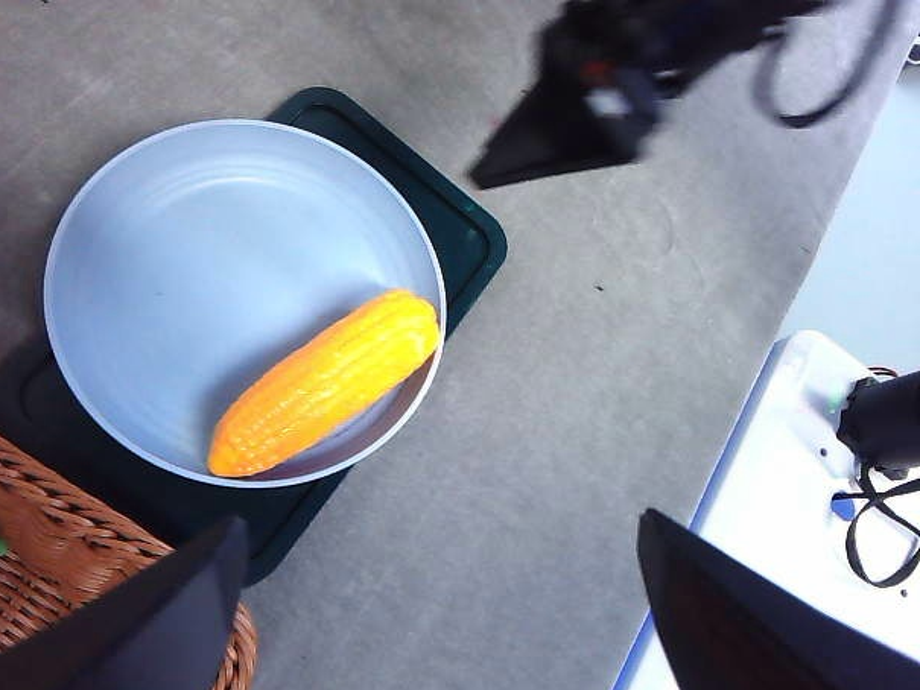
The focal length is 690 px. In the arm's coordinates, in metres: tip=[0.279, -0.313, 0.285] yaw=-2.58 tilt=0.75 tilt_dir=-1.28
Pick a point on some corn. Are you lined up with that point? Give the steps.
Corn: pixel (326, 382)
Going straight down, the gripper lands at: (326, 592)
Error right in the picture ≈ -0.011 m
Error up in the picture ≈ 0.098 m
Picture right, in the arm's axes = (cos(yaw), sin(yaw)) = (cos(-2.58), sin(-2.58)) = (-0.846, -0.533)
Picture up, in the arm's axes = (-sin(yaw), cos(yaw)) = (0.533, -0.846)
Move = error right · picture right + error up · picture up = -0.011 · (-0.846, -0.533) + 0.098 · (0.533, -0.846) = (0.062, -0.077) m
Target = tip + move = (0.279, -0.313) + (0.062, -0.077) = (0.341, -0.390) m
Length of the move = √(0.062² + (-0.077)²) = 0.099 m
Lined up (within 0.02 m)? 0.099 ≥ 0.02, so no
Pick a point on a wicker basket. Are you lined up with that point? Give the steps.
Wicker basket: pixel (22, 532)
Going straight down, the gripper lands at: (326, 592)
Error right in the picture ≈ -0.135 m
Error up in the picture ≈ 0.021 m
Picture right, in the arm's axes = (cos(yaw), sin(yaw)) = (cos(-2.58), sin(-2.58)) = (-0.846, -0.533)
Picture up, in the arm's axes = (-sin(yaw), cos(yaw)) = (0.533, -0.846)
Move = error right · picture right + error up · picture up = -0.135 · (-0.846, -0.533) + 0.021 · (0.533, -0.846) = (0.125, 0.054) m
Target = tip + move = (0.279, -0.313) + (0.125, 0.054) = (0.404, -0.259) m
Length of the move = √(0.125² + 0.054²) = 0.136 m
Lined up (within 0.02 m)? 0.136 ≥ 0.02, so no
